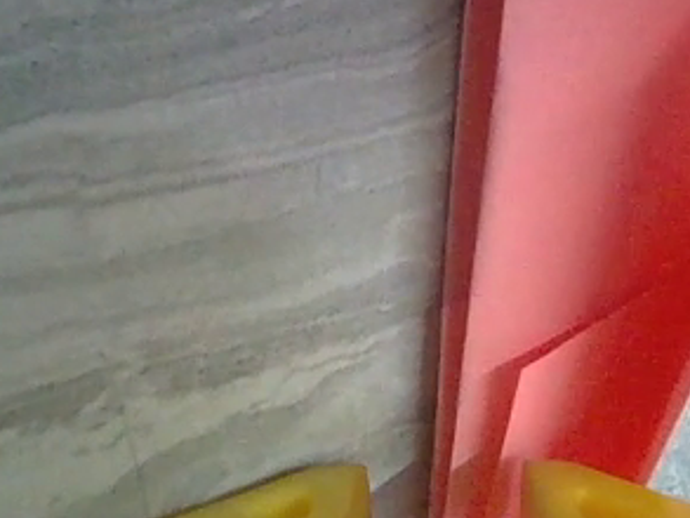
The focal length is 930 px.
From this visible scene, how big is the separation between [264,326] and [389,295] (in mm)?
14

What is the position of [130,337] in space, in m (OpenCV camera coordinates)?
(-0.017, 0.006, 0.075)

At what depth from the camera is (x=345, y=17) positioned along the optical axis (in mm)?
75

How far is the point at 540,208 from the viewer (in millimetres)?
92

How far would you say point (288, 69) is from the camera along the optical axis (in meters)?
0.074

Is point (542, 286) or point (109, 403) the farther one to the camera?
point (542, 286)

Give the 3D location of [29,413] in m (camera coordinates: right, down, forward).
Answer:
(-0.023, 0.011, 0.072)

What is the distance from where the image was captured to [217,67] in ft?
0.229

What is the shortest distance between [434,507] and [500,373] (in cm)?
1.8

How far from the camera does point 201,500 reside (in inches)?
3.39

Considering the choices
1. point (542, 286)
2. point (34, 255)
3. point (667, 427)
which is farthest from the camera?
point (667, 427)

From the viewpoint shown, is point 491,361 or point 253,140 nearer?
point 253,140

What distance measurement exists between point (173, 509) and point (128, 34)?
42mm

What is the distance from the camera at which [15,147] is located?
6.3 centimetres

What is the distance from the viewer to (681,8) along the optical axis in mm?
92

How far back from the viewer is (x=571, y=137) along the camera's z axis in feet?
0.298

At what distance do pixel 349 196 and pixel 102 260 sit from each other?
0.023m

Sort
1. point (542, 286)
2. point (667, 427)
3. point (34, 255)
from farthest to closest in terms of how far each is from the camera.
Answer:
point (667, 427)
point (542, 286)
point (34, 255)

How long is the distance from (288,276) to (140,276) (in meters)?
0.014

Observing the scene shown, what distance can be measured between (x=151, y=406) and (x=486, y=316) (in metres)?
0.035

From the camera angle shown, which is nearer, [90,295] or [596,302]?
[90,295]

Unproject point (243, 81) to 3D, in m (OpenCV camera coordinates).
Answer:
(-0.008, -0.014, 0.072)

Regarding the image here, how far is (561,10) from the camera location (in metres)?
0.084
